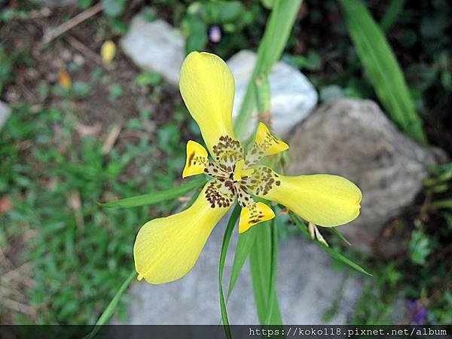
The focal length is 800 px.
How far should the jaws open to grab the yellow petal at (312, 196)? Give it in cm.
About 1.9 centimetres.
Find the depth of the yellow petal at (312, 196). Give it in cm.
Looks like 32.0 centimetres.
